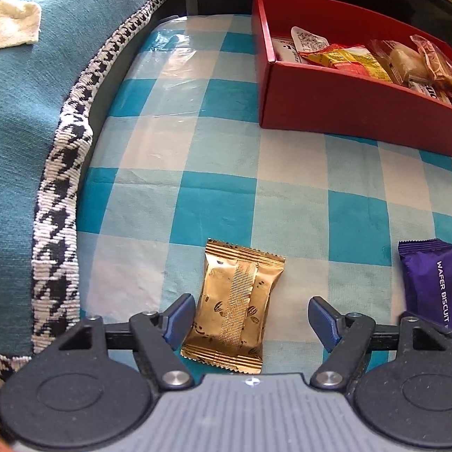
If the purple packet at (435,284) and the gold foil snack packet at (237,308) swapped places, on which side of the gold foil snack packet at (237,308) would the purple packet at (435,284) then be in the image, right or left? left
After a vertical flip of this frame, where would the red box at (354,113) appear: left or right? right
If the gold foil snack packet at (237,308) had been mistakenly moved to exactly where the purple packet at (435,284) is, which way would it need to go back in the image, left or right? left
Would the NumPy slice img[:, :img.shape[1] // 2] include the part of the red box at (354,113)? no
